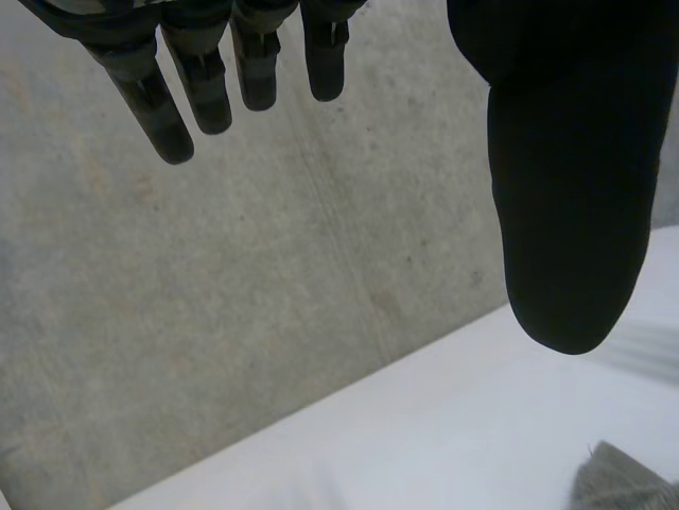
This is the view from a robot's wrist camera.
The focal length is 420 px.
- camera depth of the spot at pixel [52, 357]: 22.6 inches
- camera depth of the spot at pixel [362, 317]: 27.5 inches
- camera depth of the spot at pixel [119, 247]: 23.4 inches
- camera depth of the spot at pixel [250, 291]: 25.5 inches
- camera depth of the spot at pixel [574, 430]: 15.9 inches
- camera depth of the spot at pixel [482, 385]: 21.2 inches
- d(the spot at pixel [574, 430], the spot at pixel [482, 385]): 5.6 inches
